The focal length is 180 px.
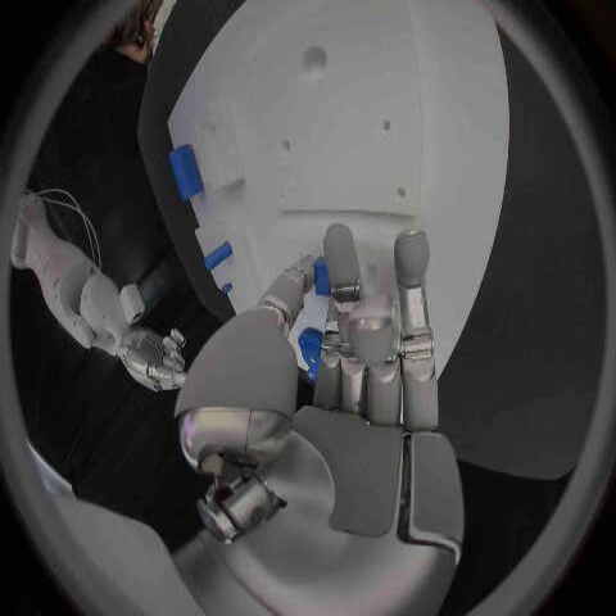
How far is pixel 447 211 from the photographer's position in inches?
2.98

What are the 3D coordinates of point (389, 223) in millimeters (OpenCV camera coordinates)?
(52, -44, 102)

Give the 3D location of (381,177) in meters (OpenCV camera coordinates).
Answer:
(0.041, -0.060, 0.083)

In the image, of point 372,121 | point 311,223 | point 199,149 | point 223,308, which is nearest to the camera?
point 372,121

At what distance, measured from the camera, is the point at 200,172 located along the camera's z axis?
7.27 inches

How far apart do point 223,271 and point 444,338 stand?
0.303 m

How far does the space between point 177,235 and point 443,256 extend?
58.9cm

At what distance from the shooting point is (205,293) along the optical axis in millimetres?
502

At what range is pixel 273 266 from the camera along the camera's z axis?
19.7cm

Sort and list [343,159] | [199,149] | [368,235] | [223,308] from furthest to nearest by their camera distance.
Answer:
1. [223,308]
2. [199,149]
3. [368,235]
4. [343,159]

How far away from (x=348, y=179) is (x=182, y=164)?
8.63 inches

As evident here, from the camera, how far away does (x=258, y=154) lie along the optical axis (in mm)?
125

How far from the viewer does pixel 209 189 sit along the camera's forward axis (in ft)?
0.636

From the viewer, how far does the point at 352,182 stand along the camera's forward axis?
0.095 meters

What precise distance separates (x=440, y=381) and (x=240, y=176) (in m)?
0.265

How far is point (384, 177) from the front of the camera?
8.2cm

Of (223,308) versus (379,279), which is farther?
(223,308)

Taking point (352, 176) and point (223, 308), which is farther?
point (223, 308)

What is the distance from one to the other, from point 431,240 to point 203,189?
10.78 inches

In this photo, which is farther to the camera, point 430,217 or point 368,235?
point 368,235

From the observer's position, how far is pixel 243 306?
307 millimetres

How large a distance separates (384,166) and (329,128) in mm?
38

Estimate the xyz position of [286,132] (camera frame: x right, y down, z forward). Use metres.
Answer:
(-0.016, -0.099, 0.098)
